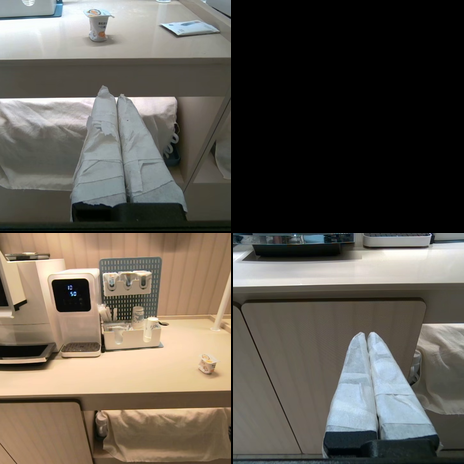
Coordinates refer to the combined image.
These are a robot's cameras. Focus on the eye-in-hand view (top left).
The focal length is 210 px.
Prompt: Say the depth of the point at [185, 175].
A: 779 millimeters
B: 459 millimeters
Response: A

Prompt: Tell me how far into the scene the point at [18, 124] sits, measured from the camera.
A: 722 millimeters
B: 1345 millimeters
Response: A

Prompt: Pick the nearer of the point at [215, 100] and the white cloth @ [36, 141].
A: the white cloth @ [36, 141]
B: the point at [215, 100]
Response: B

Prompt: Camera-to-point at [171, 42] range?
A: 293 millimeters
B: 496 millimeters
C: 173 millimeters
Response: B

Prompt: Based on this photo, what's the distance between the point at [34, 103] and the white cloth @ [36, 141]?
A: 94 millimeters
B: 139 millimeters
Response: B

